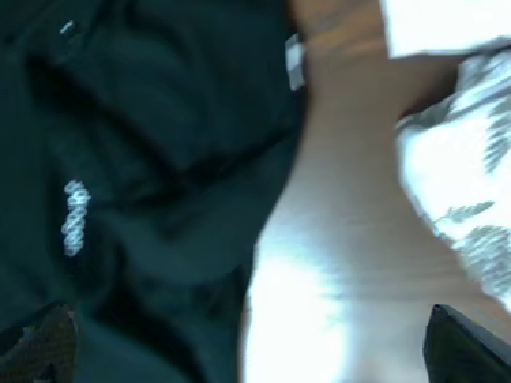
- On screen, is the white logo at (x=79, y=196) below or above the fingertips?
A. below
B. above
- B
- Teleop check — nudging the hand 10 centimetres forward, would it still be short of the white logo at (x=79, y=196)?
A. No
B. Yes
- B
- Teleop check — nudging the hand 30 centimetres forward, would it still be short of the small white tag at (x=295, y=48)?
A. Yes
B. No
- B
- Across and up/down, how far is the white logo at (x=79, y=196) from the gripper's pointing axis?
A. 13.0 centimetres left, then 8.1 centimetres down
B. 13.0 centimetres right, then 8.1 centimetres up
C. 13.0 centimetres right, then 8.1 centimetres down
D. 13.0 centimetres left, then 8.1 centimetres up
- A
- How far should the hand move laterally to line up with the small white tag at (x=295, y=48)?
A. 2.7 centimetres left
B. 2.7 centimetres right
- B
